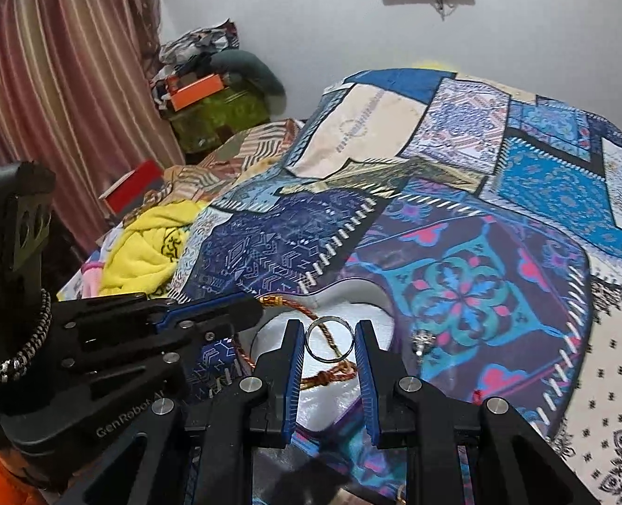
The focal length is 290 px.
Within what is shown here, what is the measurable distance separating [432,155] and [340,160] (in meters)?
0.157

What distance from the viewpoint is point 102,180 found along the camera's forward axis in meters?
1.369

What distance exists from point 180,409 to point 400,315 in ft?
0.512

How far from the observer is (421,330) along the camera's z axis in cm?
17.4

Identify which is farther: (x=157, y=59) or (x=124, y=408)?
(x=157, y=59)

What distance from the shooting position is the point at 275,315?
7.45 inches

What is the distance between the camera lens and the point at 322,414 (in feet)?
0.417

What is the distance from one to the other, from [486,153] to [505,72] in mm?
933

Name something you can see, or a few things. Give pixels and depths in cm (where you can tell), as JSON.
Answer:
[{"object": "silver ring", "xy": [329, 320]}, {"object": "bedspread", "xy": [474, 286], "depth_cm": 17.5}, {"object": "bracelet", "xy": [329, 375]}]

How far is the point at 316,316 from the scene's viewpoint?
180mm

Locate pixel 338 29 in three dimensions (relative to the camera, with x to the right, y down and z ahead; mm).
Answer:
(121, -1104, 1106)

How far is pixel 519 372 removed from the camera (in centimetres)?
13.3

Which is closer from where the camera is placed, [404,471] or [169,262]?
[404,471]

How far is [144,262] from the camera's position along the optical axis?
17.18 inches

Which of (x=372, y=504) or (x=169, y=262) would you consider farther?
(x=169, y=262)

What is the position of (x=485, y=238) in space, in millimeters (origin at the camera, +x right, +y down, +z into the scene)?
(137, -12, 198)

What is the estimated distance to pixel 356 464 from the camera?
0.127 meters

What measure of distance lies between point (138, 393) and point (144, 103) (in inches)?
75.12
